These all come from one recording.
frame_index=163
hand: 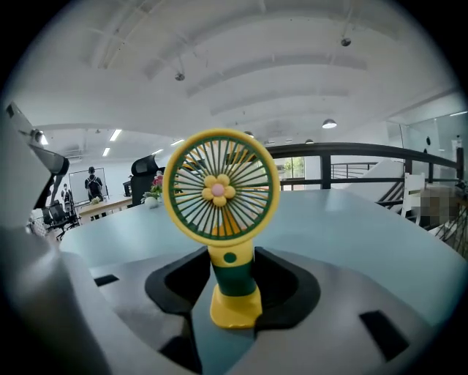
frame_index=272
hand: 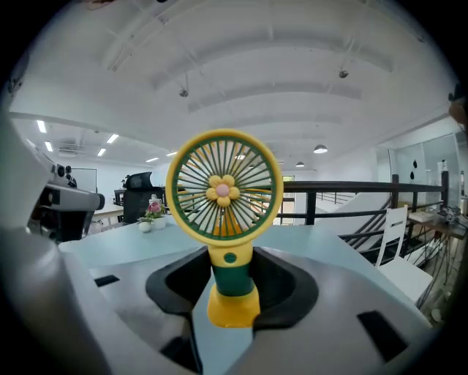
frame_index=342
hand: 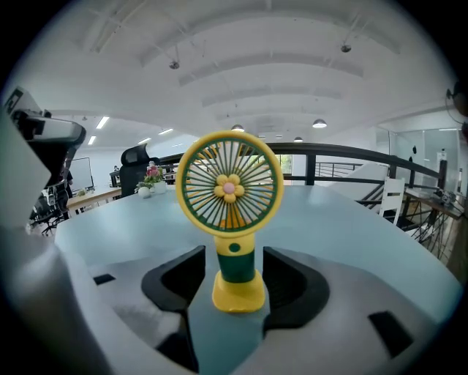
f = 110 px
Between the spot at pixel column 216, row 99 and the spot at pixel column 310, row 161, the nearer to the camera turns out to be the spot at pixel column 310, row 161.
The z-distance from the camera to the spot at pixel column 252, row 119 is 4.69 m.
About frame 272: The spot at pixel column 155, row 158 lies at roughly 5.17 m from the camera.
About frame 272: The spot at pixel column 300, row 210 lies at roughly 5.75 m from the camera.
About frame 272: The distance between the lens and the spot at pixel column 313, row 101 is 2.41 m.
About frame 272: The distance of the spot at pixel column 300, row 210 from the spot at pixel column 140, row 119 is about 8.02 m.
